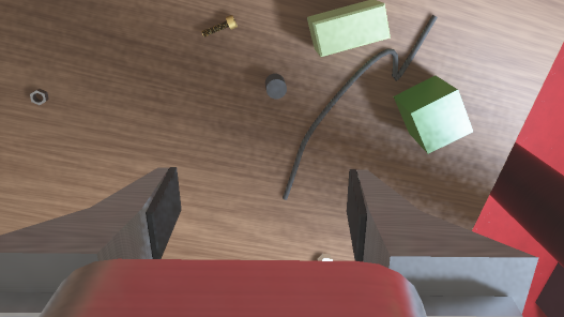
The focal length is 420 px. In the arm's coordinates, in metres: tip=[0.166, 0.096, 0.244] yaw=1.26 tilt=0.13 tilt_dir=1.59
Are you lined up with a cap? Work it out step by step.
Cap: at (275, 86)
Where the gripper would land: (250, 56)
Error right in the picture ≈ 0.018 m
Error up in the picture ≈ -0.019 m
Picture right, in the arm's axes = (cos(yaw), sin(yaw)) = (cos(1.26), sin(1.26)) = (0.306, 0.952)
Picture up, in the arm's axes = (-sin(yaw), cos(yaw)) = (-0.952, 0.306)
Move = error right * picture right + error up * picture up = 0.018 * (0.306, 0.952) + (-0.019) * (-0.952, 0.306) = (0.024, 0.011) m
New position = tip + move = (0.166, 0.096) + (0.024, 0.011) = (0.190, 0.107) m
Length of the move = sqrt(0.024^2 + 0.011^2) = 0.026 m
Lined up (within 0.02 m)? 0.026 >= 0.02, so no
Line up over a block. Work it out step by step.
Block: at (349, 27)
Where the gripper would land: (250, 56)
Error right in the picture ≈ 0.066 m
Error up in the picture ≈ 0.026 m
Picture right, in the arm's axes = (cos(yaw), sin(yaw)) = (cos(1.26), sin(1.26)) = (0.306, 0.952)
Picture up, in the arm's axes = (-sin(yaw), cos(yaw)) = (-0.952, 0.306)
Move = error right * picture right + error up * picture up = 0.066 * (0.306, 0.952) + 0.026 * (-0.952, 0.306) = (-0.005, 0.071) m
New position = tip + move = (0.166, 0.096) + (-0.005, 0.071) = (0.161, 0.167) m
Length of the move = sqrt((-0.005)^2 + 0.071^2) = 0.071 m
Lined up before the move (within 0.02 m)? 0.071 >= 0.02, so no
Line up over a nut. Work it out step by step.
Nut: at (36, 100)
Where the gripper would land: (250, 56)
Error right in the picture ≈ -0.151 m
Error up in the picture ≈ -0.029 m
Picture right, in the arm's axes = (cos(yaw), sin(yaw)) = (cos(1.26), sin(1.26)) = (0.306, 0.952)
Picture up, in the arm's axes = (-sin(yaw), cos(yaw)) = (-0.952, 0.306)
Move = error right * picture right + error up * picture up = -0.151 * (0.306, 0.952) + (-0.029) * (-0.952, 0.306) = (-0.019, -0.153) m
New position = tip + move = (0.166, 0.096) + (-0.019, -0.153) = (0.147, -0.057) m
Length of the move = sqrt((-0.019)^2 + (-0.153)^2) = 0.154 m
Lined up before the move (within 0.02 m)? 0.154 >= 0.02, so no
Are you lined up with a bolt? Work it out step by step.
Bolt: at (220, 26)
Where the gripper would land: (250, 56)
Error right in the picture ≈ -0.020 m
Error up in the picture ≈ 0.024 m
Picture right, in the arm's axes = (cos(yaw), sin(yaw)) = (cos(1.26), sin(1.26)) = (0.306, 0.952)
Picture up, in the arm's axes = (-sin(yaw), cos(yaw)) = (-0.952, 0.306)
Move = error right * picture right + error up * picture up = -0.020 * (0.306, 0.952) + 0.024 * (-0.952, 0.306) = (-0.029, -0.012) m
New position = tip + move = (0.166, 0.096) + (-0.029, -0.012) = (0.137, 0.084) m
Length of the move = sqrt((-0.029)^2 + (-0.012)^2) = 0.031 m
Lined up (within 0.02 m)? 0.031 >= 0.02, so no
